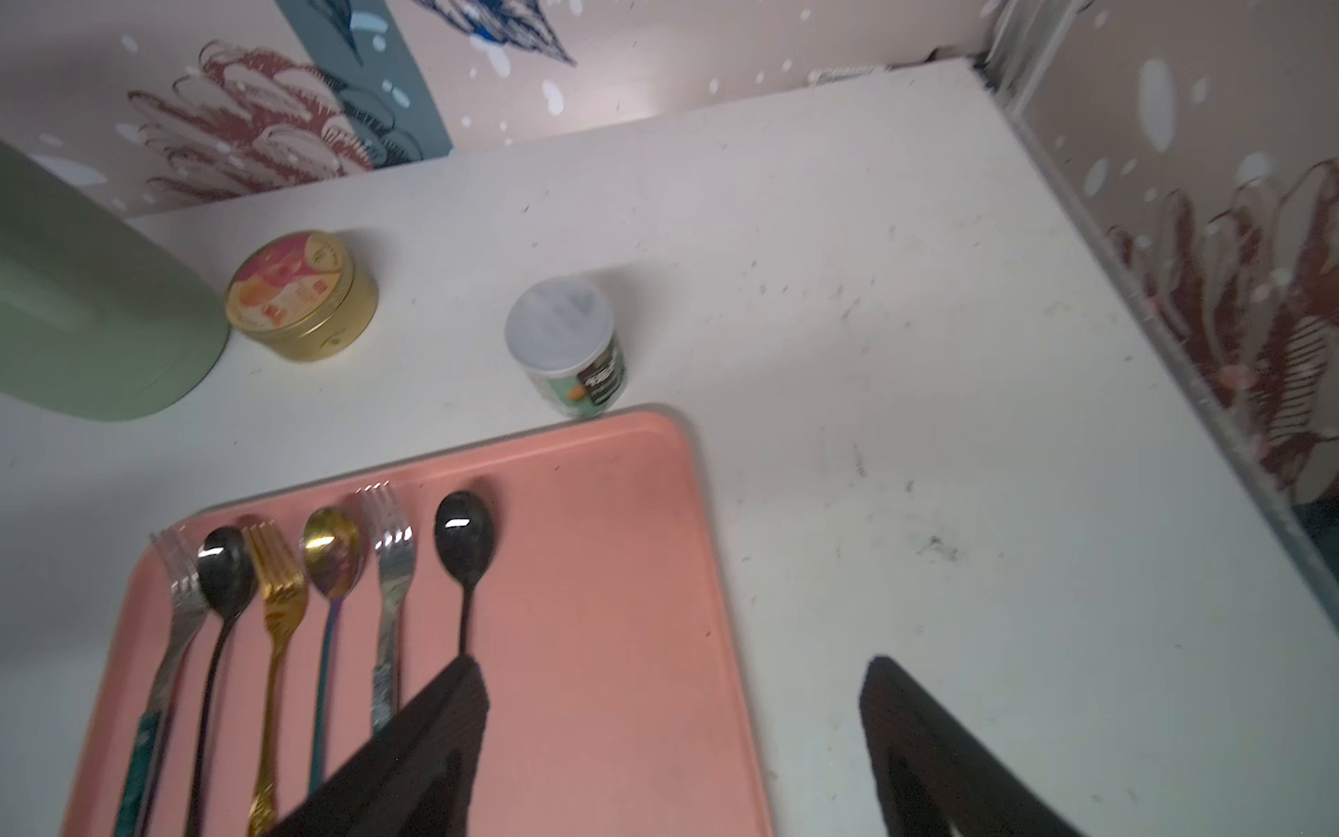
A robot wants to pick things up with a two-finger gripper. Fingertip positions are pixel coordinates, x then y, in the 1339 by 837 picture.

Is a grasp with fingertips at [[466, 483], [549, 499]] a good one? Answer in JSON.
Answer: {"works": false, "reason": "slips"}

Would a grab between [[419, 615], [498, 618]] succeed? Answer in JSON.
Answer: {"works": false, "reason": "slips"}

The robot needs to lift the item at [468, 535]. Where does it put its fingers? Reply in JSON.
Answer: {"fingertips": [[425, 551], [508, 548]]}

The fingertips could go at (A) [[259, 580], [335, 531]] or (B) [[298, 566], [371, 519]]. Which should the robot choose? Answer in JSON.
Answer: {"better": "B", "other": "finger_hits_object"}

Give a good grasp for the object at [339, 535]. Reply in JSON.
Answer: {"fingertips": [[295, 568], [376, 531]]}

